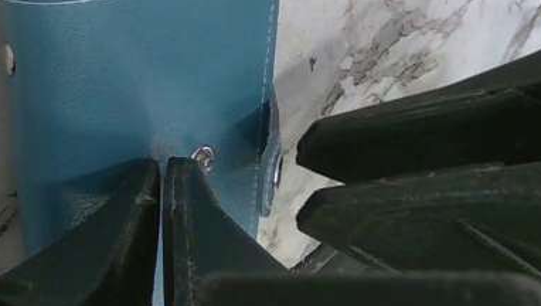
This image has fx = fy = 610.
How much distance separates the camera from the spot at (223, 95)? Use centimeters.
About 15.4 cm
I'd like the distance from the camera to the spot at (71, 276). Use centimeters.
About 7.6 cm
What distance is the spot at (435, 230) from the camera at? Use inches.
About 6.1 in
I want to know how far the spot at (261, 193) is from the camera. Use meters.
About 0.182 m
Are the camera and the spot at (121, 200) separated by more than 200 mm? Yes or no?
No
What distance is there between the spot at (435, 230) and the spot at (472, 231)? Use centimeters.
About 0.8 cm
